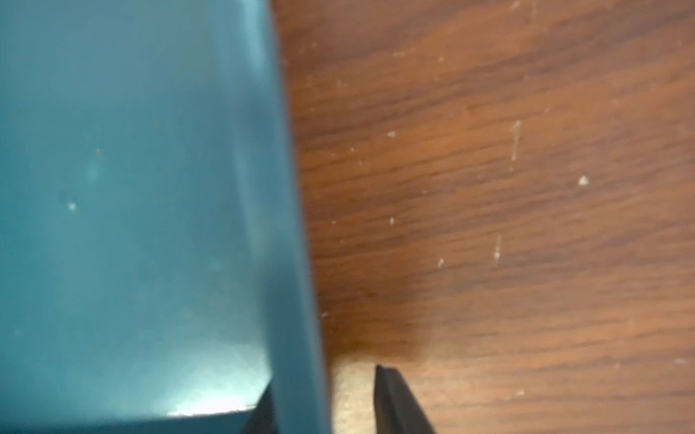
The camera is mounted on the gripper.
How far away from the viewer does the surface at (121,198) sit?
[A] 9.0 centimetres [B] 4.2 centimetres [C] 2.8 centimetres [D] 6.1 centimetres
A
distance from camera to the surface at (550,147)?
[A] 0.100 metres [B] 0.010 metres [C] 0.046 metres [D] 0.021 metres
A
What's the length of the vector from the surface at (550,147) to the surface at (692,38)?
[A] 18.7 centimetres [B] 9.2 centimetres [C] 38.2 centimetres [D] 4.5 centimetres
D
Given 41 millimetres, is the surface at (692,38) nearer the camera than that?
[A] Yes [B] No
B
